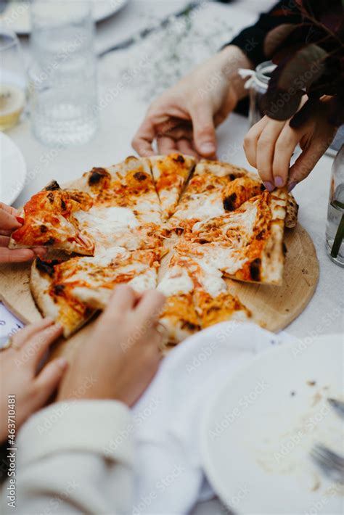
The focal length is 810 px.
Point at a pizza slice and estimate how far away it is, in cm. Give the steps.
Location: (88, 283)
Opposite edges: (35, 299), (158, 260)
Span in pixels = √((158 - 35)² + (299 - 260)²) = 129 px
Actual span ≈ 13.9 cm
Depth = focal length · actual span / span in pixels = 810 · 13.9 / 129 = 87.3 cm
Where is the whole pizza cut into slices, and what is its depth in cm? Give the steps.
Location: (156, 240)
Opposite edges: (12, 246), (295, 223)
Span in pixels = √((295 - 12)² + (246 - 223)²) = 284 px
Actual span ≈ 32.3 cm
Depth = focal length · actual span / span in pixels = 810 · 32.3 / 284 = 92.1 cm
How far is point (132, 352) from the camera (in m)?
0.753
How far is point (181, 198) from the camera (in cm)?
102.6
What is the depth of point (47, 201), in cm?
92.9
